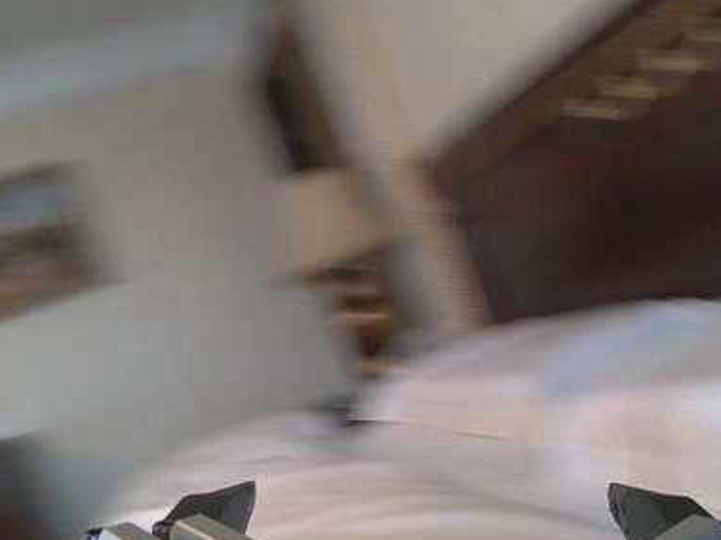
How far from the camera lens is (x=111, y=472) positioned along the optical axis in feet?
11.120

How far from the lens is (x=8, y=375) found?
3297mm

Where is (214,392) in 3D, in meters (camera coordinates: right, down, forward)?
(-0.694, 0.588, 3.541)

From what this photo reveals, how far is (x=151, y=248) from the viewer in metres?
3.557

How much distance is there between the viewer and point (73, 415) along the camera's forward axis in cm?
335.4

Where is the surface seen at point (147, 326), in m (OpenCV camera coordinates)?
(-0.987, 0.266, 3.494)

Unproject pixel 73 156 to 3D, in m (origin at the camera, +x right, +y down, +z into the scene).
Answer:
(-1.311, -0.511, 3.509)

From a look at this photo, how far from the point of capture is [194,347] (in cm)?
353.4

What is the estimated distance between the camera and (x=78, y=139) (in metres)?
3.526

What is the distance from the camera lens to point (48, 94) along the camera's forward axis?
3523 millimetres

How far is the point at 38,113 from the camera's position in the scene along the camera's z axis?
3.501 meters

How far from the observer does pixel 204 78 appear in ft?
12.199
